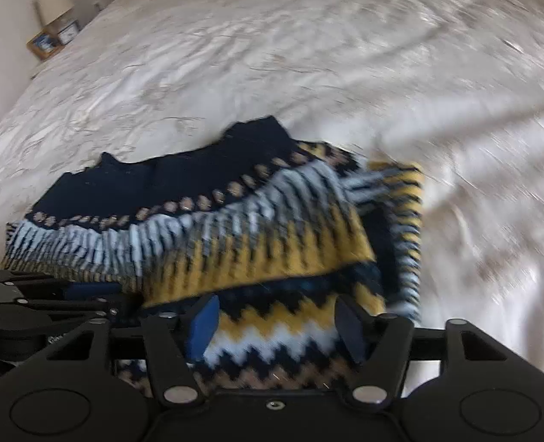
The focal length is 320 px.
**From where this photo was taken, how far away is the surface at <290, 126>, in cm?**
around 29.2 cm

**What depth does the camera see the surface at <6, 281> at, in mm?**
around 178 mm

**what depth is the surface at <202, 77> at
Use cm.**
around 39.7 cm

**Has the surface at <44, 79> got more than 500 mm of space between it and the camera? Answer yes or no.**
yes

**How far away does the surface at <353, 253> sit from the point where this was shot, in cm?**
around 18.3 cm

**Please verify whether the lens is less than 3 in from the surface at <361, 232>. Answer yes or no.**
no

